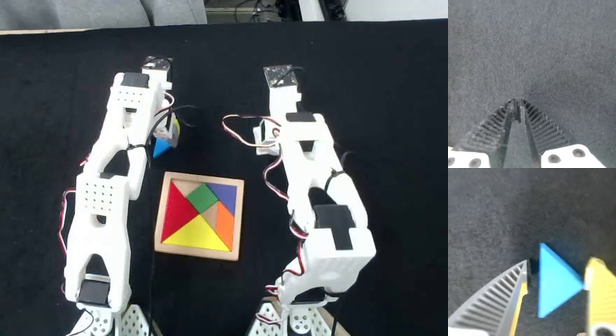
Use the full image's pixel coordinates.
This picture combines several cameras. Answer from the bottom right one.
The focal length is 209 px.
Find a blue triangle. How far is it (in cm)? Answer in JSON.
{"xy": [554, 280], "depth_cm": 10.8}
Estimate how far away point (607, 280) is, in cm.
9.9
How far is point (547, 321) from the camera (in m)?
0.122
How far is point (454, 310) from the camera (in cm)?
11.8
